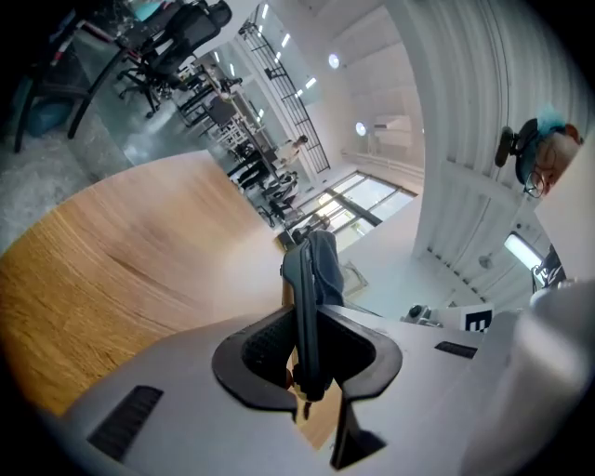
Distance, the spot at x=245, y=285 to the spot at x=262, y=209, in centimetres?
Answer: approximately 307.0 cm
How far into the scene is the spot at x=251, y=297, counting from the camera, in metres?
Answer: approximately 0.295 m
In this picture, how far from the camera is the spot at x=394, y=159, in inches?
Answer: approximately 167.7 in
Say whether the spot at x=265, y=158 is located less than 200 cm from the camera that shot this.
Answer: yes
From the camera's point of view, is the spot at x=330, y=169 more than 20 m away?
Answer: no
